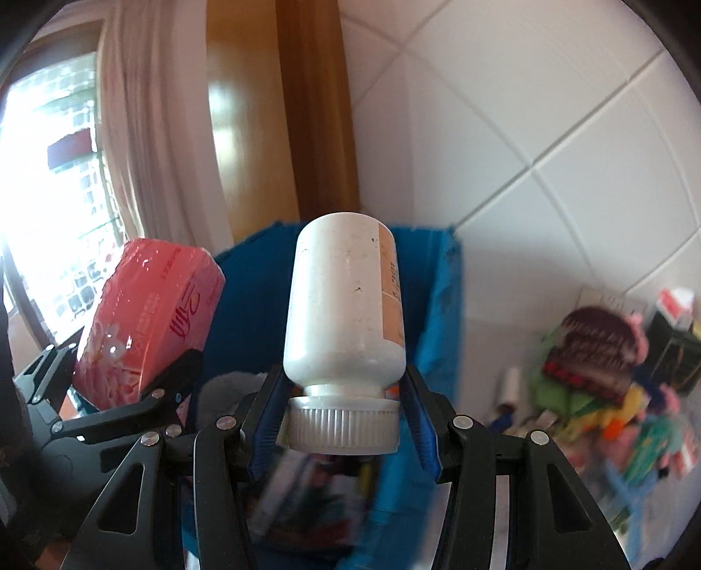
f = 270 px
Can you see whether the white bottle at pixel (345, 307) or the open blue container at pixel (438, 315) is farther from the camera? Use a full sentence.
When the white bottle at pixel (345, 307) and the open blue container at pixel (438, 315) are compared by camera distance, the farther is the open blue container.
